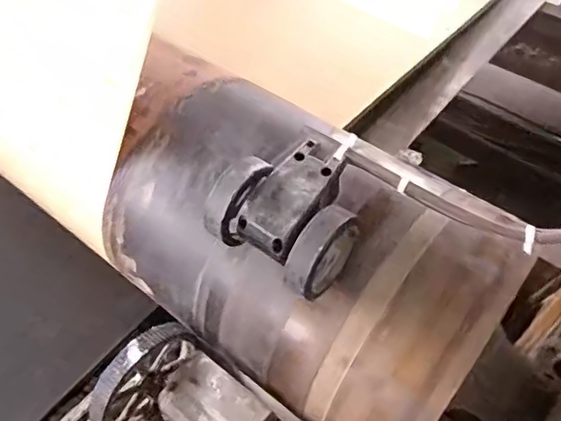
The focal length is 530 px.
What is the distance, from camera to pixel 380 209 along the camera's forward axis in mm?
384

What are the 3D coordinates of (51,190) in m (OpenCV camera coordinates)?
(-0.291, -0.025, 0.683)

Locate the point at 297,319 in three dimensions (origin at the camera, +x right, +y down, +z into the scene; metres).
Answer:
(0.013, 0.078, 0.379)

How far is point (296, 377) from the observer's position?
0.388 metres

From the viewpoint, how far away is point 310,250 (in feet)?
1.040

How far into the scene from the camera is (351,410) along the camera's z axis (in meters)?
0.368

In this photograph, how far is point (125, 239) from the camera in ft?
1.534

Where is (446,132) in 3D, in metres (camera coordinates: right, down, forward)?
(0.531, -0.250, 1.678)

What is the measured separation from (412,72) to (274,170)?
2.141 ft

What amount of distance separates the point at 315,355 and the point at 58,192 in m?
0.463

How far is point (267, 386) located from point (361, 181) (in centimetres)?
18.0

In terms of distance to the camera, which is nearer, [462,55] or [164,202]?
[164,202]

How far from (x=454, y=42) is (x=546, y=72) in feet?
3.883

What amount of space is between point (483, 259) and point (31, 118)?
1.567ft

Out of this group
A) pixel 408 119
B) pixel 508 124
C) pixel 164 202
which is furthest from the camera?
pixel 508 124

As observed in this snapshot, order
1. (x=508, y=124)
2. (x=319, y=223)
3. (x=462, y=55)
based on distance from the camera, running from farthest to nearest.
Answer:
(x=508, y=124), (x=462, y=55), (x=319, y=223)

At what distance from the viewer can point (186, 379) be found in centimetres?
42.0

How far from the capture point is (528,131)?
170.8cm

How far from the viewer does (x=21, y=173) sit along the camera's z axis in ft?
2.030

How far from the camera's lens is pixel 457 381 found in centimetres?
33.1

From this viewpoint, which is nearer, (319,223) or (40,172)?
(319,223)

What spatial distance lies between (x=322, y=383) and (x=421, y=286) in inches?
3.94

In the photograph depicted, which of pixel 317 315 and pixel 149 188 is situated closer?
pixel 317 315
